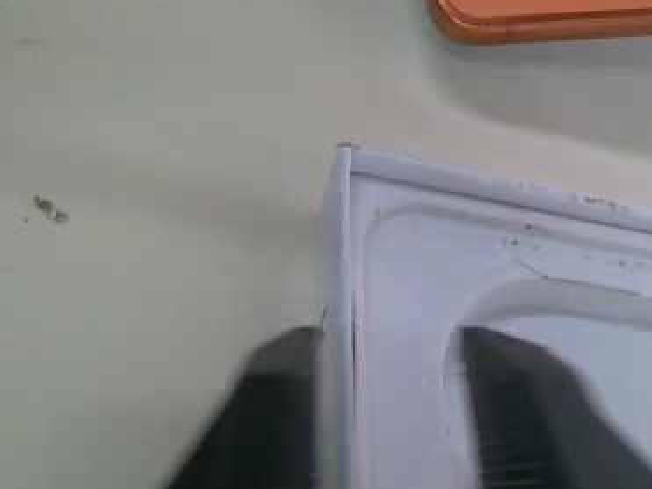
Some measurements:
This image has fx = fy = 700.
Give the 3D distance separating the surface at column 36, row 23 and the surface at column 378, row 248. (in centimeters) Use a full sentence.
Answer: The real-world distance between the surface at column 36, row 23 and the surface at column 378, row 248 is approximately 9.7 centimeters.
How much deeper does the surface at column 579, row 248 sit in the image than the surface at column 333, row 356? (in centimeters) Use a full sentence.
Answer: How much farther the surface at column 579, row 248 is than the surface at column 333, row 356 from the camera: 2.8 centimeters.
Quick one: the surface at column 36, row 23 nearer the lens than the surface at column 543, row 268? Answer yes or no.
Answer: no
how far between the surface at column 626, row 264 and the surface at column 579, row 248
(in centimeters) Use a full sentence.
Answer: A string stretched from the surface at column 626, row 264 to the surface at column 579, row 248 would measure 1.1 centimeters.
The surface at column 378, row 248 — depth? (in centimeters) Use a full sentence.
Answer: From the lens, the surface at column 378, row 248 is about 12.2 centimeters away.
